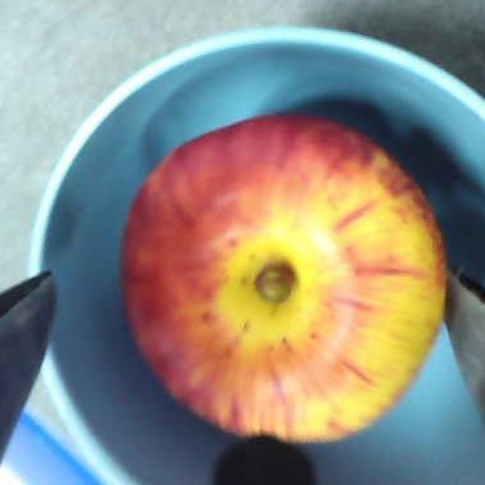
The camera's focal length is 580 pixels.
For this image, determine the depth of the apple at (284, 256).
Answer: about 117 mm
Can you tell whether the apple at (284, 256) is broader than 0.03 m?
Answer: yes
